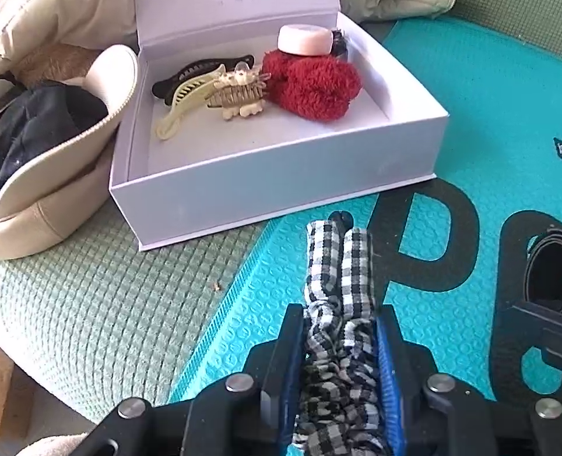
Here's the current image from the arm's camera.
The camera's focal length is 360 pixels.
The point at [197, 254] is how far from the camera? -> 0.236 m
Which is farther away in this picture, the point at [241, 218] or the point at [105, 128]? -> the point at [241, 218]
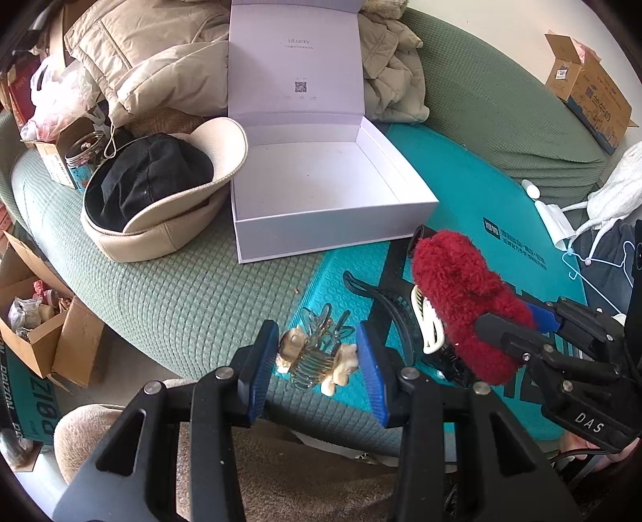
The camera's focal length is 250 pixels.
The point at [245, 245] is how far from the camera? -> 0.224 m
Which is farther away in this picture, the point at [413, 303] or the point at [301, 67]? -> the point at [301, 67]
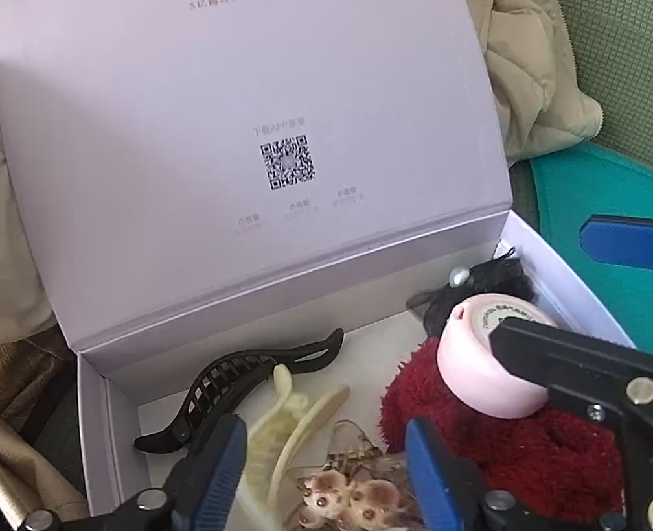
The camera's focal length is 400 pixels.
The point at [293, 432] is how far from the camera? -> 0.163 m
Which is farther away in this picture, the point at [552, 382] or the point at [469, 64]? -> the point at [469, 64]
